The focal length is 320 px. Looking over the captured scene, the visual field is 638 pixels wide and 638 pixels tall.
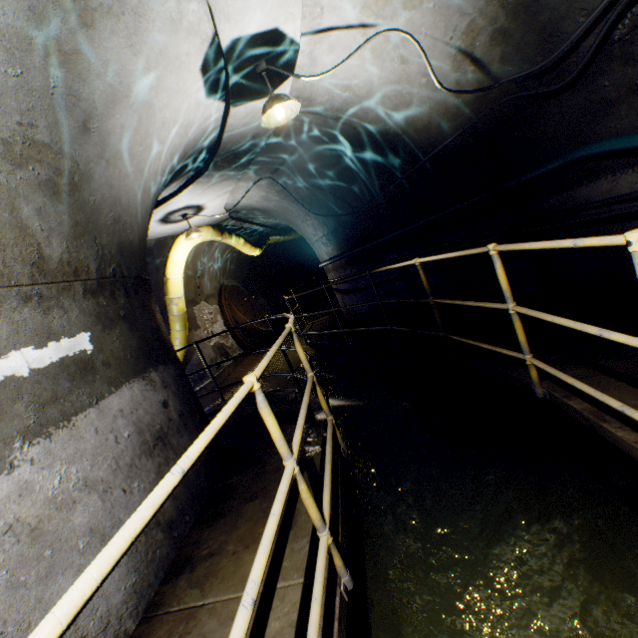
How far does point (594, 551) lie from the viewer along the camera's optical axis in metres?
2.27

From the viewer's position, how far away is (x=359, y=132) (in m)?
4.93

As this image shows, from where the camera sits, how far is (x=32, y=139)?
202 centimetres

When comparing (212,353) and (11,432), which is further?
(212,353)

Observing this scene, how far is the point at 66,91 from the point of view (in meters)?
2.12

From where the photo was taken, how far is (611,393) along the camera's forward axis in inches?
88.7

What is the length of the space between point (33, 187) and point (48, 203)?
0.45 ft

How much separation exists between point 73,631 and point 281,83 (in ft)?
16.3

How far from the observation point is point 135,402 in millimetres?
2684

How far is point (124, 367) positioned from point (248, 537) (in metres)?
1.69

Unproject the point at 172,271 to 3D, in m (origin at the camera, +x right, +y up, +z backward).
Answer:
(-3.45, 1.12, -7.54)

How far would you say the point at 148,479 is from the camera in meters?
2.52

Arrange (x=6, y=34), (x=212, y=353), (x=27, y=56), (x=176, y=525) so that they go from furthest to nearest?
(x=212, y=353), (x=176, y=525), (x=27, y=56), (x=6, y=34)

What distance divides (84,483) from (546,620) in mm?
3072

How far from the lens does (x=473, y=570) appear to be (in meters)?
2.47

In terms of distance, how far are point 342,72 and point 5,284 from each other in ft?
13.2

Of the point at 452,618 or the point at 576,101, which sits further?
the point at 576,101

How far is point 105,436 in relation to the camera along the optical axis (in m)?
2.30

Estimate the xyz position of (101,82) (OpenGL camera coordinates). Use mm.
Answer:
(-1579, 1716, -2312)

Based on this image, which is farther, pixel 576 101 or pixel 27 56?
pixel 576 101

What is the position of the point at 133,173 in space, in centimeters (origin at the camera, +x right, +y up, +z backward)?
(-177, 138, -303)

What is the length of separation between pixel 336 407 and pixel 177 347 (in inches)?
187

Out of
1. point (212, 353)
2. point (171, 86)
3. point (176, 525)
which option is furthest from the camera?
point (212, 353)
